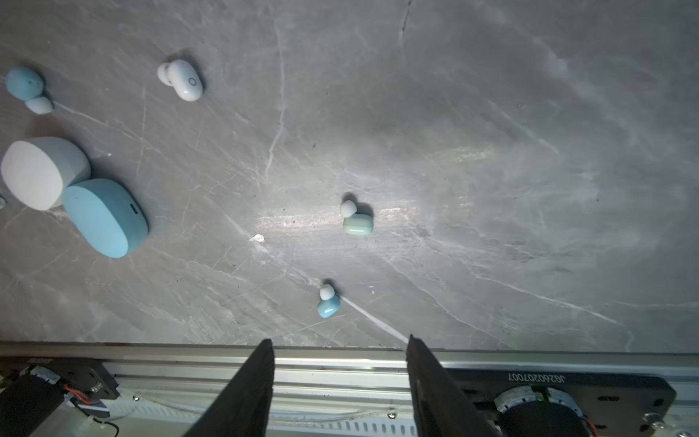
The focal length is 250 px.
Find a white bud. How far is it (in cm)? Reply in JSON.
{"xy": [183, 81], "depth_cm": 14.6}
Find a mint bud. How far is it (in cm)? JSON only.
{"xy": [357, 221], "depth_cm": 17.0}
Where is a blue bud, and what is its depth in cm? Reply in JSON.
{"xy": [328, 304], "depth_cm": 20.6}
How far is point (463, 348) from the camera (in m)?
0.22
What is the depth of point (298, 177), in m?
0.18
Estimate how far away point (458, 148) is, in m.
0.15
